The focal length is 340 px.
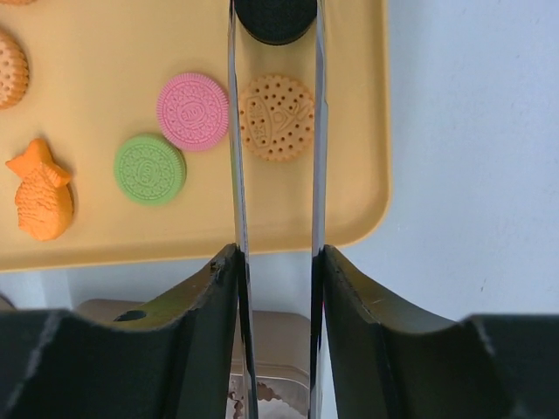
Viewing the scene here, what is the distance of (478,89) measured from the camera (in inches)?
7.50

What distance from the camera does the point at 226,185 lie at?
0.214m

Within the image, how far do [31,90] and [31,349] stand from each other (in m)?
0.232

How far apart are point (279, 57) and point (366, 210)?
103 mm

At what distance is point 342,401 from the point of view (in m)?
0.090

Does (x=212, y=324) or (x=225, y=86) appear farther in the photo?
(x=225, y=86)

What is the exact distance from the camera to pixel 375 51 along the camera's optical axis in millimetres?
185

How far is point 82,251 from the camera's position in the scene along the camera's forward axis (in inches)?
9.14

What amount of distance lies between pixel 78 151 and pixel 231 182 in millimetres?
99

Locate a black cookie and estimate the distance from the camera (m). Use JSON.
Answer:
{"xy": [275, 19], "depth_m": 0.168}

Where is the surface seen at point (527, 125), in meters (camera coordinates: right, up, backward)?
(0.140, 0.050, -0.194)

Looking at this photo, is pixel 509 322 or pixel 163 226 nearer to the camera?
pixel 509 322

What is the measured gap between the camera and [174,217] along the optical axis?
222 mm

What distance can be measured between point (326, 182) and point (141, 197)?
11.5 centimetres

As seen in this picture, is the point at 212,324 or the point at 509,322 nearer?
the point at 509,322

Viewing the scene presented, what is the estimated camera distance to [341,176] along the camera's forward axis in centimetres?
20.7

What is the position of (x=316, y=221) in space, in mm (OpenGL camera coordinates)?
(21, -6, -213)

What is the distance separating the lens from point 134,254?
22.8 centimetres
